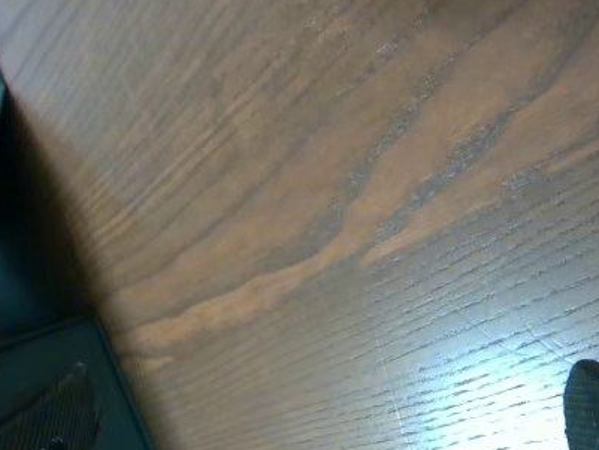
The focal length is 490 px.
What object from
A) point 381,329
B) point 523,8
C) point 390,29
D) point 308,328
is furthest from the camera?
point 308,328

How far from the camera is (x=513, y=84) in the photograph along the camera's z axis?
0.481 ft

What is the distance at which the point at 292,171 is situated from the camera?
203 millimetres

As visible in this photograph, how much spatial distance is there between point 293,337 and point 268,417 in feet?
0.162

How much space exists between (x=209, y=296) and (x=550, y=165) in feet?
0.554

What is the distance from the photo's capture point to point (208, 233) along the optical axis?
0.240 m

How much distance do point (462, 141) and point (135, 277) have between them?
0.661 feet

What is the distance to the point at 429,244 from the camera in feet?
0.566

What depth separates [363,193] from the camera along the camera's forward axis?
0.185 meters

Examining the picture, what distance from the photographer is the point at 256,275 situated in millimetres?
226

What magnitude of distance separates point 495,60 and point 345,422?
0.510 ft

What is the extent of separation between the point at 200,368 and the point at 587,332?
18.8 centimetres

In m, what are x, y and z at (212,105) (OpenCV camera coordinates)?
(-0.039, -0.055, 0.223)

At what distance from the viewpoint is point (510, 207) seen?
154 mm

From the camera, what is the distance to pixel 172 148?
24.5cm

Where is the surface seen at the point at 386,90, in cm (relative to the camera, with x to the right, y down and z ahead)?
(3.1, -4.8, 17.2)

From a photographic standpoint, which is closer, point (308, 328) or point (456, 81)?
point (456, 81)

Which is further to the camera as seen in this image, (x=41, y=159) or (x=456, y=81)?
(x=41, y=159)

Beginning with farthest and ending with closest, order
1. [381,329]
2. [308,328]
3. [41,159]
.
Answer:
[41,159] → [308,328] → [381,329]

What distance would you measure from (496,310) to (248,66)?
0.139 meters

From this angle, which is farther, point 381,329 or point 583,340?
point 381,329

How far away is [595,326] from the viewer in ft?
0.474

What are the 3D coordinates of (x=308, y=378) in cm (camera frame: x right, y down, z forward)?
(0.4, 6.9, 21.8)
